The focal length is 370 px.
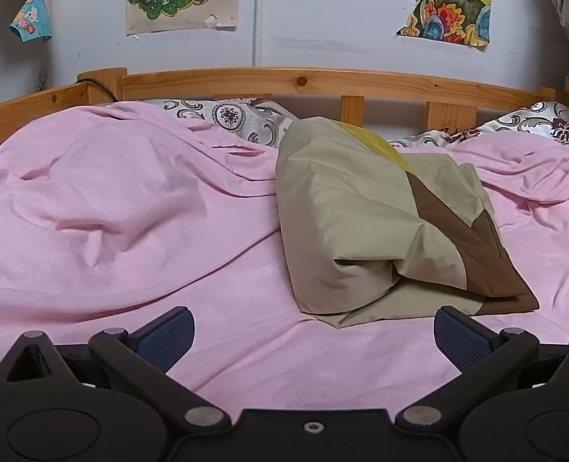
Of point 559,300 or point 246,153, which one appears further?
point 246,153

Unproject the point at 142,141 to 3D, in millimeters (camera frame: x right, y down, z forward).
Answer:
(-183, -112, 442)

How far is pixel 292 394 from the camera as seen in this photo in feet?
0.84

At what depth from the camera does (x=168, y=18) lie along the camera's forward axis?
2.276 ft

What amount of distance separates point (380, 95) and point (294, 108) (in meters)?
0.18

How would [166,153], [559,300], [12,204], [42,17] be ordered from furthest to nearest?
[42,17], [166,153], [559,300], [12,204]

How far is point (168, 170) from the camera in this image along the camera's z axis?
0.44 meters

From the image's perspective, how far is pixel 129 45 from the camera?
71.8 centimetres

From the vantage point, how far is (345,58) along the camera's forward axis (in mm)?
738

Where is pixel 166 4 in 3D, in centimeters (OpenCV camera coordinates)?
(-27.2, -49.4, 67.9)

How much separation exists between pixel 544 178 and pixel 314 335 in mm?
471

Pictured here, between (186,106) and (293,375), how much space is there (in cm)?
50.9

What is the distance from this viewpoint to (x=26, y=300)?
0.784ft

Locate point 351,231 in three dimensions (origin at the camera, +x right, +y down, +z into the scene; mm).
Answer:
(56, 0, 309)

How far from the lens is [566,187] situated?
461 millimetres

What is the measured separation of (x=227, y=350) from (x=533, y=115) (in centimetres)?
71.1

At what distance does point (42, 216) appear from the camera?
0.30 metres

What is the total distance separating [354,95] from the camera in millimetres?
708

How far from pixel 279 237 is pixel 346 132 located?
0.17 m

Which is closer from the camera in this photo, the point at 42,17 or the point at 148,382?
the point at 148,382

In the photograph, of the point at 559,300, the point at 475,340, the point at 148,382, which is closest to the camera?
the point at 148,382

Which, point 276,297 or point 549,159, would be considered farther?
point 549,159

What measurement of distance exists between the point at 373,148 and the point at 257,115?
0.960ft
